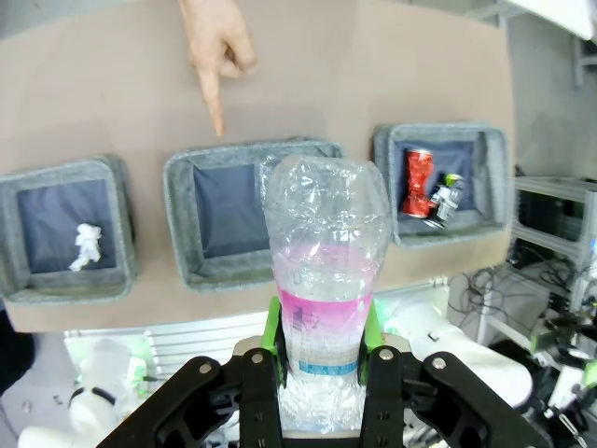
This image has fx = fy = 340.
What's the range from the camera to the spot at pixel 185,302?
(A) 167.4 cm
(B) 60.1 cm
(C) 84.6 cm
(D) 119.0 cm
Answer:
(B)
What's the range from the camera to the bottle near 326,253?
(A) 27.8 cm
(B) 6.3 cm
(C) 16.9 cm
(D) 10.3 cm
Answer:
(D)
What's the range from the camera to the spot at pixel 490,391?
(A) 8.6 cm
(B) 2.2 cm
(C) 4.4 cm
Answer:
(A)
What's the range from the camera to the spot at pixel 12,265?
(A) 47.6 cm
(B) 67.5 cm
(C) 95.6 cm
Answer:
(A)
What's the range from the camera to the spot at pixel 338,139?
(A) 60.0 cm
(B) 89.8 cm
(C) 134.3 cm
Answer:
(A)
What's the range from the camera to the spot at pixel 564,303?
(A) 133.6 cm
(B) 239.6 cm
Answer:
(A)
